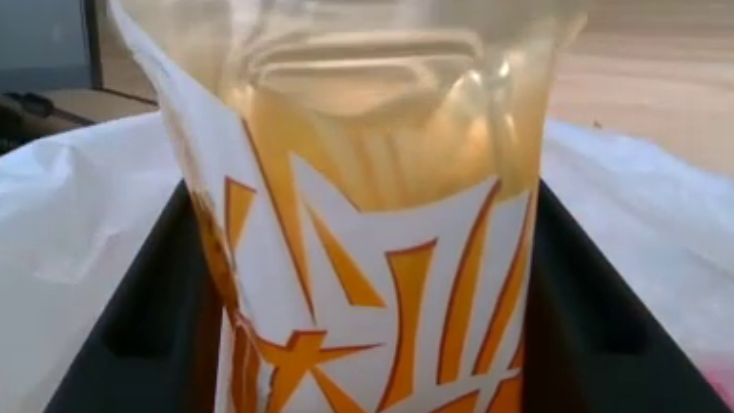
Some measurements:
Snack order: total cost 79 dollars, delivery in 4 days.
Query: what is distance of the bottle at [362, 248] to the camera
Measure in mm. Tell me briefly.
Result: The depth of the bottle at [362, 248] is 75 mm.
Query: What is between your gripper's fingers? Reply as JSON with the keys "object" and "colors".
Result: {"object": "clear package with a printed design", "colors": ["orange", "white"]}
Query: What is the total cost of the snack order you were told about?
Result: The total cost of the snack order is 79 dollars.
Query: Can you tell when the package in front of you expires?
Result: No, the photo doesn't show that.
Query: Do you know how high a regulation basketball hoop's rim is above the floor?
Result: A regulation basketball rim is 10 feet, or about 3.05 metres, above the floor.
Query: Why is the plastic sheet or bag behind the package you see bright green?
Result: It's white, not green.
